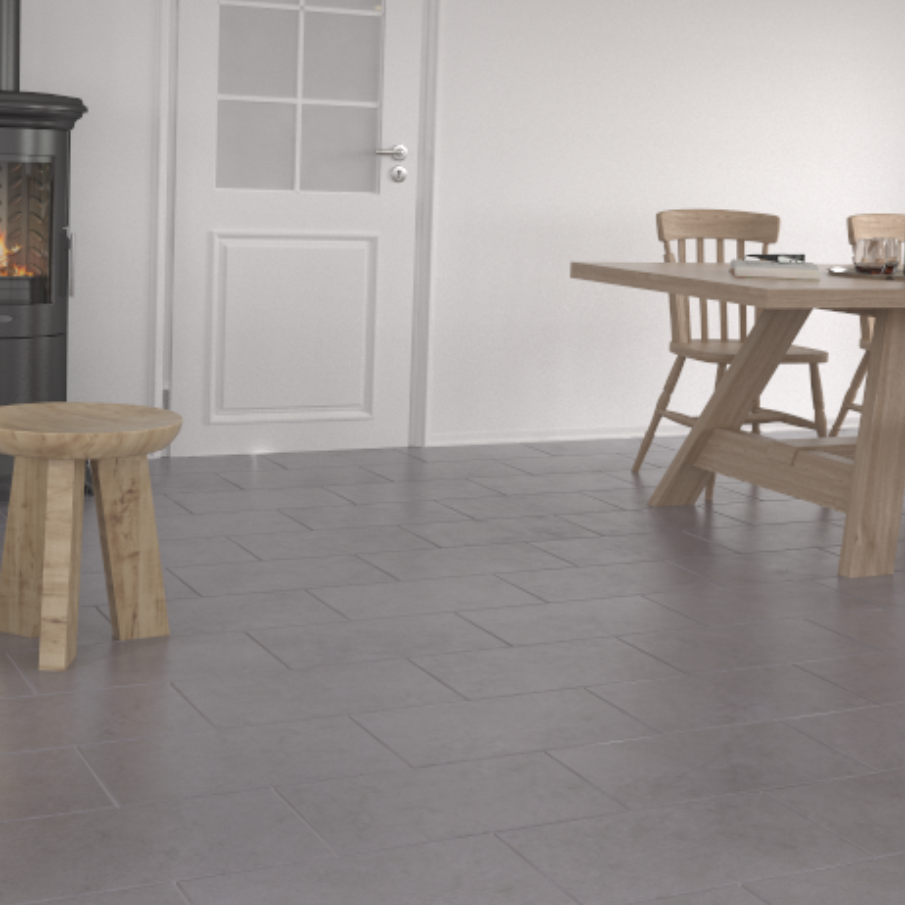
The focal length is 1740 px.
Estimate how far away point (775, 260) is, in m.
4.841
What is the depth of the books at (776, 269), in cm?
485.8
